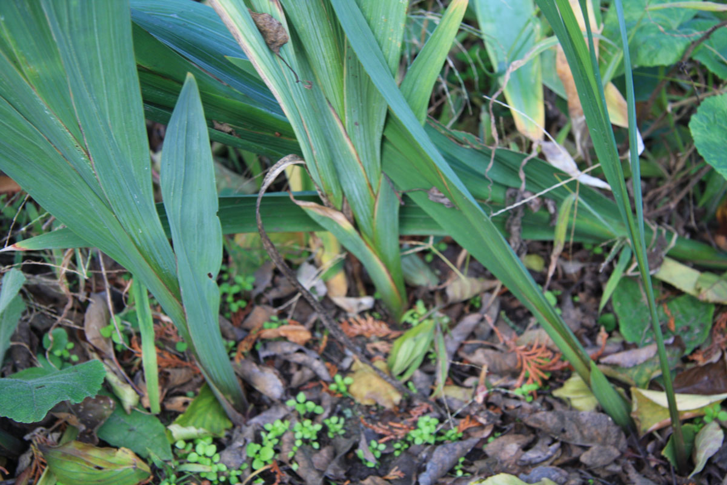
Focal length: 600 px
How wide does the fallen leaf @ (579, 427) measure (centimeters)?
around 2.9 centimeters
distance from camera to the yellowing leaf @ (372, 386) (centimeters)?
around 56.4 centimeters
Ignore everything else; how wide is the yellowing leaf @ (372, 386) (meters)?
around 0.042 meters
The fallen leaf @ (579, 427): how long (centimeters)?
around 8.7 centimeters
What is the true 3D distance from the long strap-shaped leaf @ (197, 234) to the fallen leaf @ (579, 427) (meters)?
around 0.356 meters
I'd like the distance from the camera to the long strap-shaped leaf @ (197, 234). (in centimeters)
around 42.2 centimeters
